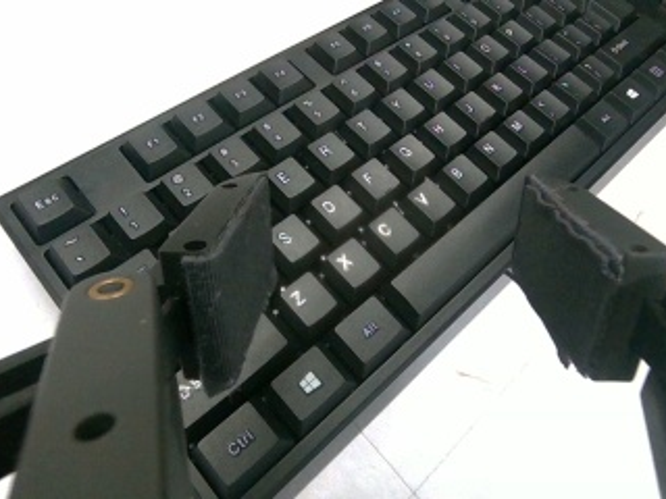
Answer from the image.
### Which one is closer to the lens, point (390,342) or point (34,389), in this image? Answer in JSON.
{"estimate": "point (34,389)"}

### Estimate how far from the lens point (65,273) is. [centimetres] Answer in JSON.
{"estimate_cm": 14.1}

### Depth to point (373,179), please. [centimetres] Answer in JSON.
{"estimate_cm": 16.0}

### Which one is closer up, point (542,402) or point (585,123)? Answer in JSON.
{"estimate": "point (542,402)"}

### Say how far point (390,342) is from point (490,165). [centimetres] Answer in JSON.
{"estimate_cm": 8.1}

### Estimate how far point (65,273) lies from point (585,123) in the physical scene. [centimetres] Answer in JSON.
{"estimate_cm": 20.1}

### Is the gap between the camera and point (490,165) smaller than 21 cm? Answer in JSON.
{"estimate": true}

